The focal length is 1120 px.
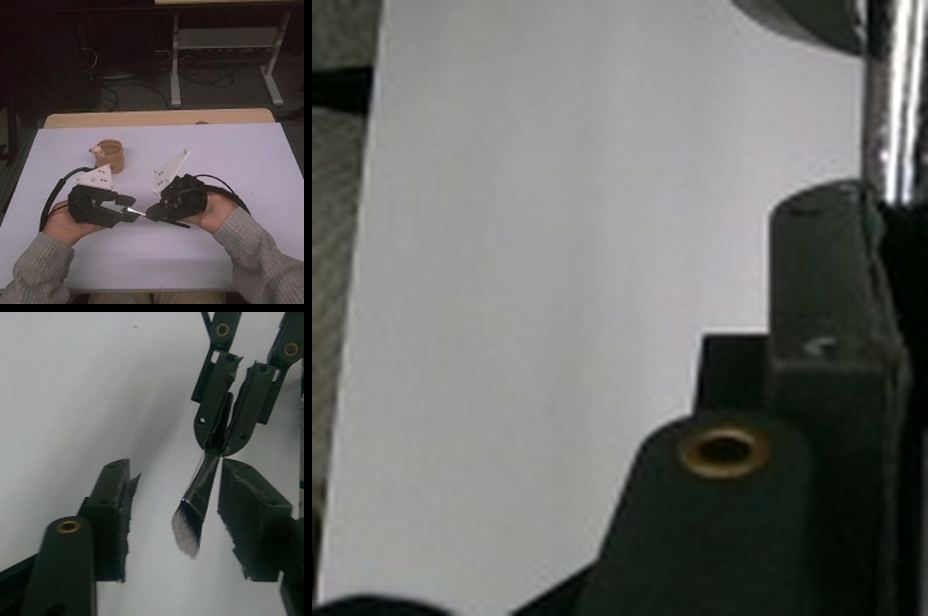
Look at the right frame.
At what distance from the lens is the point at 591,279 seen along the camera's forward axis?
240mm

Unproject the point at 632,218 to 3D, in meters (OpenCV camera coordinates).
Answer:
(0.003, -0.020, 0.243)

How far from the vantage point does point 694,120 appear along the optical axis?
248 millimetres

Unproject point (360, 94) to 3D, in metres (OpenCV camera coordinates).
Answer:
(-0.102, -0.087, 0.462)

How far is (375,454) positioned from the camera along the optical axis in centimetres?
23.6

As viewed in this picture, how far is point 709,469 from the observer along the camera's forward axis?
68 mm

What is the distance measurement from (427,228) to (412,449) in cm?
4.7

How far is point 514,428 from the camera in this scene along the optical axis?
23.3 centimetres

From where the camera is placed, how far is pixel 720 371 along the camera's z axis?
0.291ft

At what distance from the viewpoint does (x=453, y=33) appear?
0.26 metres

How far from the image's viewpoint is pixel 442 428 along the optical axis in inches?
9.27

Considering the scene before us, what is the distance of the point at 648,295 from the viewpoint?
237mm

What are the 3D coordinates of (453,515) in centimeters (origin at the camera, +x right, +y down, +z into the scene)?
(-3.1, 4.0, 23.0)

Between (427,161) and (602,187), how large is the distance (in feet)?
0.13

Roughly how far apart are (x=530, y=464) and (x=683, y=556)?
0.563 ft

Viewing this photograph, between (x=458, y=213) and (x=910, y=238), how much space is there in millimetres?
170
